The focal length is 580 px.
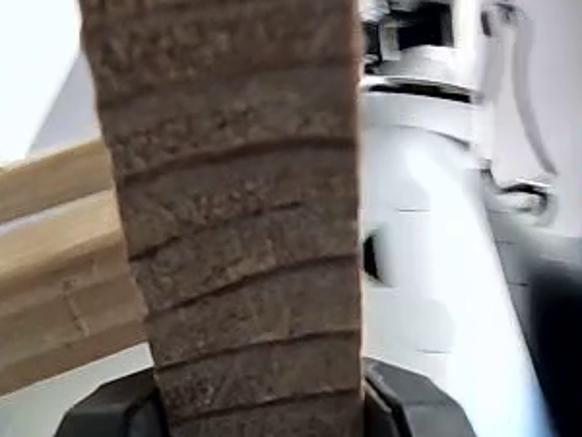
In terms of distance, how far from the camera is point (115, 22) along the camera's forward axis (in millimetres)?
71

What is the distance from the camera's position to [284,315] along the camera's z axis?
0.08 metres

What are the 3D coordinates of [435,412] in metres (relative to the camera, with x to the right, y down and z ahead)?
(0.019, 0.025, 0.075)

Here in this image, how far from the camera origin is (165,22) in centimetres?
7.1

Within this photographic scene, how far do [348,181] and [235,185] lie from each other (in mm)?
14

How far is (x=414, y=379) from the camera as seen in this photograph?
0.281 feet

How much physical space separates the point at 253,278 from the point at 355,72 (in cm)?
2.7

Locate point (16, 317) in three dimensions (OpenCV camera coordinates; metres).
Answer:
(-0.055, 0.020, 0.113)

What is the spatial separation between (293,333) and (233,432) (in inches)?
0.70

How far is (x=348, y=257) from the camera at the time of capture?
0.08 meters

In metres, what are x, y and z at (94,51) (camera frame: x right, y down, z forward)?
(-0.023, -0.019, 0.071)

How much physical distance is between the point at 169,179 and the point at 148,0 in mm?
19

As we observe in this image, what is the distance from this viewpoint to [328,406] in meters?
0.08

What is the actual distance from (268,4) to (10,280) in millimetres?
75

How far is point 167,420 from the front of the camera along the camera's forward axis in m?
0.08

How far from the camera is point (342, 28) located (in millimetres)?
72

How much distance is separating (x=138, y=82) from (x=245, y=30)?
0.53 inches

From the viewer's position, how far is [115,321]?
0.12m
